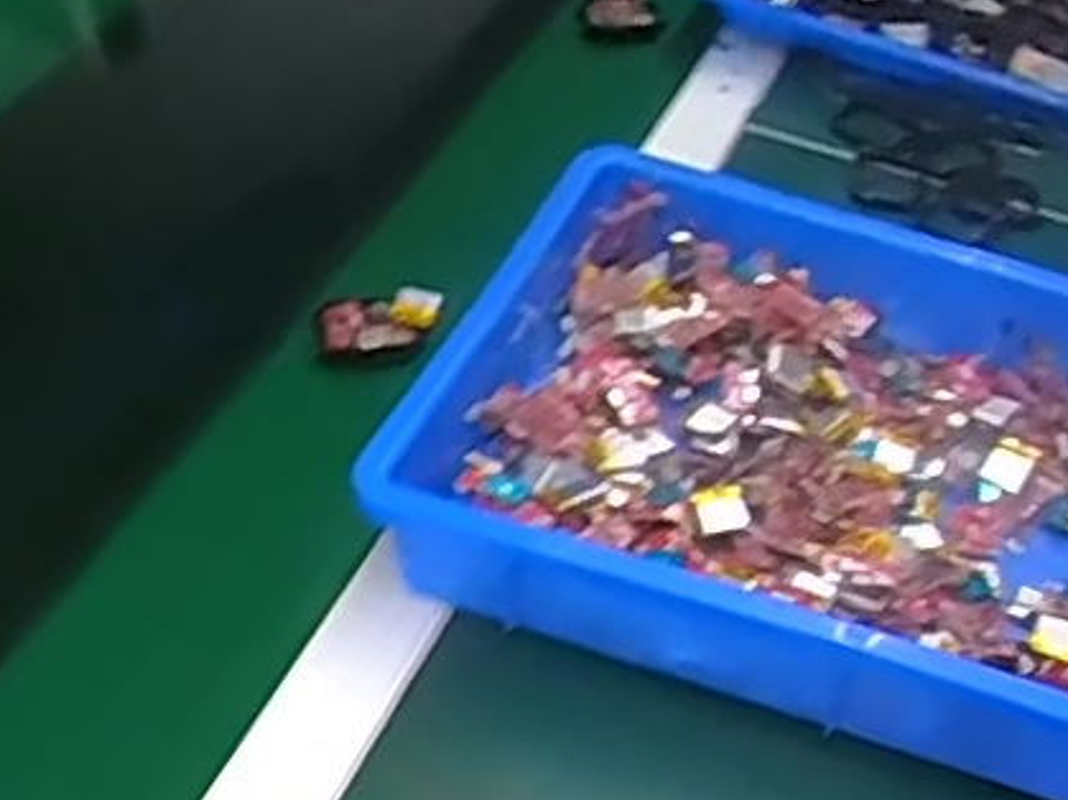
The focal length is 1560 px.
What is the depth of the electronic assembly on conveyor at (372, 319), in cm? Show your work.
Edge pixels: (316, 334), (443, 310)
Actual span ≈ 5.7 cm
Span in the image = √((443 − 316)² + (334 − 310)²) = 129 px
Depth = focal length × actual span ÷ span in the image = 1560 × 5.7 ÷ 129 = 68.9 cm
